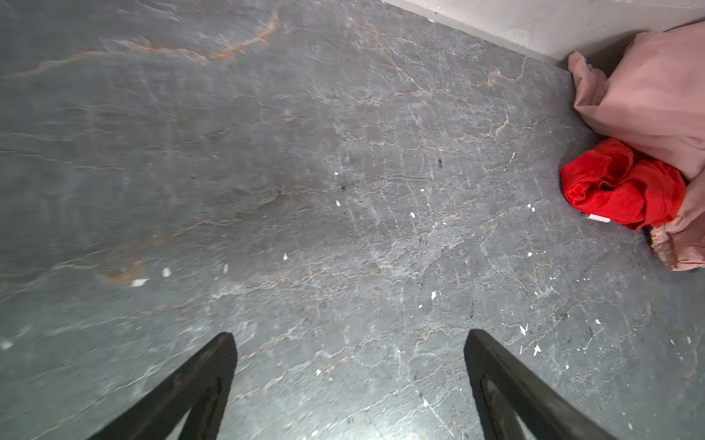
[request] which is deeper the surface at (241, 82) or the surface at (642, 335)
[reply] The surface at (642, 335)
[request] Does the camera see the surface at (79, 118) at a greater distance than the surface at (590, 77)? Write 1 for yes and 0 for no.
[reply] 0
[request] which is nearer, the surface at (162, 407) or the surface at (380, 326)
[reply] The surface at (162, 407)
[request] How far does the surface at (617, 337) lie from the point of view of this shot? A rough figure will do. Say it as you would aloud.
[reply] Thirty centimetres
